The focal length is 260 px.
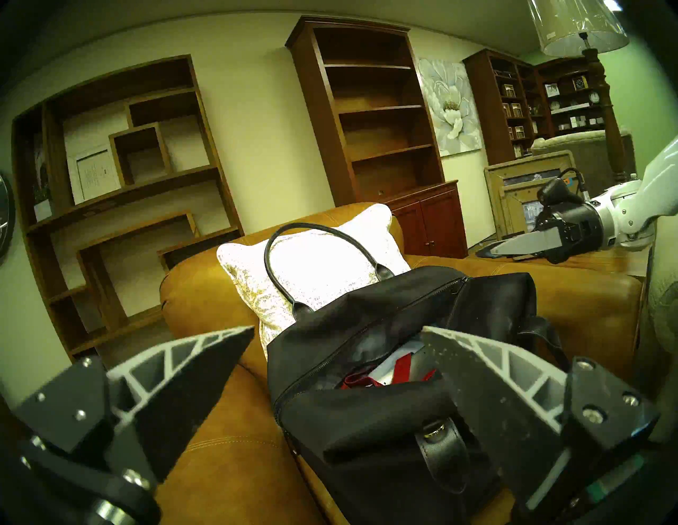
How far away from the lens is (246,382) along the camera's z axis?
571 mm

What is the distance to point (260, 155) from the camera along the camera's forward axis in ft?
5.528

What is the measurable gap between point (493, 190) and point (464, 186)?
1.954m

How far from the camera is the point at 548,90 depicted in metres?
3.032

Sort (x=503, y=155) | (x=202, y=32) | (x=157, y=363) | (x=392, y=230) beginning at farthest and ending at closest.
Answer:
1. (x=503, y=155)
2. (x=202, y=32)
3. (x=392, y=230)
4. (x=157, y=363)

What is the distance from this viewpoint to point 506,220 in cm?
81.4

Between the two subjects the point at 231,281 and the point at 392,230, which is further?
the point at 392,230

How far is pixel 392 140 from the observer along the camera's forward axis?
2.141m

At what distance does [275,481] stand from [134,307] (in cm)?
154.8

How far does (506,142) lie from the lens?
2667mm

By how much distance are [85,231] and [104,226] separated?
0.122m

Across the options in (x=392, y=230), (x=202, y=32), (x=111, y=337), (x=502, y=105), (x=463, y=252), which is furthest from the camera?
(x=502, y=105)

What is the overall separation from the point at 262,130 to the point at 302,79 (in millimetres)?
483

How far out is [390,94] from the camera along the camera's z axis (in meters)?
2.085

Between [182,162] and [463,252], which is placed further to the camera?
[463,252]

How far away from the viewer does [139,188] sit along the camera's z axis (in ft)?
3.809

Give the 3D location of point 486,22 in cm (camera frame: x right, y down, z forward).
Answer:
(168.3, -268.6, 225.6)

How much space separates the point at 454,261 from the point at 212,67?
73.49 inches

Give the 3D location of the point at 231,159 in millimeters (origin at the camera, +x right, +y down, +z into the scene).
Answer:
(-685, -656, 1602)

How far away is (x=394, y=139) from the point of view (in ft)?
7.069

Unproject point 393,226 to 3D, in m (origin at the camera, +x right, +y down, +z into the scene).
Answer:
(0.204, -0.123, 0.924)

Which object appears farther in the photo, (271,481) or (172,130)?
(172,130)

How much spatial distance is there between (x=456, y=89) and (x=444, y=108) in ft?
1.201
